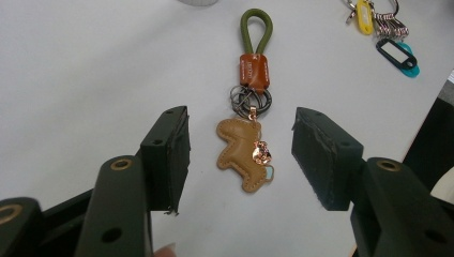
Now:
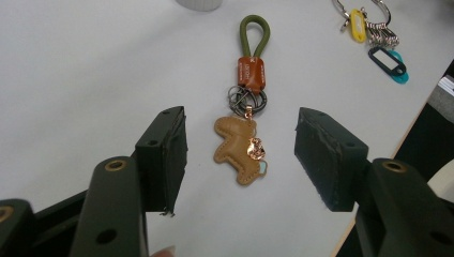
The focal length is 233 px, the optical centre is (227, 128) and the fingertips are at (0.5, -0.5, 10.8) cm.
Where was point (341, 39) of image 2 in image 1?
[347, 31]
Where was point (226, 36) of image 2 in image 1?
[226, 33]
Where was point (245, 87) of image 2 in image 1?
[248, 86]
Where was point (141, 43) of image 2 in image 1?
[137, 42]
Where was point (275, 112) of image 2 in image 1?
[281, 113]
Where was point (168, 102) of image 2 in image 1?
[167, 104]
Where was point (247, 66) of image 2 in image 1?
[249, 64]
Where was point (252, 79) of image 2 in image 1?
[255, 78]
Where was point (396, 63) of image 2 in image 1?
[406, 56]
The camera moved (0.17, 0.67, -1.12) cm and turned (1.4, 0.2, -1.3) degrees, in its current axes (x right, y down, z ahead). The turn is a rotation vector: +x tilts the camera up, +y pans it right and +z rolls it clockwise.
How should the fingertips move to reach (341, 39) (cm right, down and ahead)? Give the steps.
In image 1: (347, 31)
Lens distortion: small
With the camera's turn undone = (347, 31) rotated by (-1.4, -0.2, 1.3) degrees = (347, 40)
Shift in x = 347 - 341 = 6 px, too small to triangulate
Depth by eye: about 28.5 cm
Right of the camera: about 14.1 cm
Down from the camera: about -11.1 cm
From the fingertips = (right, down, depth) - fingertips = (14.1, -11.1, 28.5) - (0.5, -0.5, 10.8) = (13.6, -10.6, 17.7) cm
Is that point where the fingertips would close? no
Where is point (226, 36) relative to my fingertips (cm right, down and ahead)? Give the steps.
In image 1: (226, 33)
Lens distortion: small
With the camera's turn undone = (226, 33) rotated by (-1.4, -0.2, 1.3) degrees = (227, 40)
Shift in y = 40 - 36 = 4 px, too small to triangulate
Depth by eye: about 24.4 cm
Right of the camera = (x - centre x) * depth / focal length = (226 - 227) * 24.4 / 233 = -0.1 cm
Down from the camera = (y - centre y) * depth / focal length = (36 - 128) * 24.4 / 233 = -9.6 cm
From the fingertips = (right, down, depth) - fingertips = (-0.1, -9.6, 24.4) - (0.5, -0.5, 10.8) = (-0.6, -9.1, 13.6) cm
Is that point where the fingertips would close? no
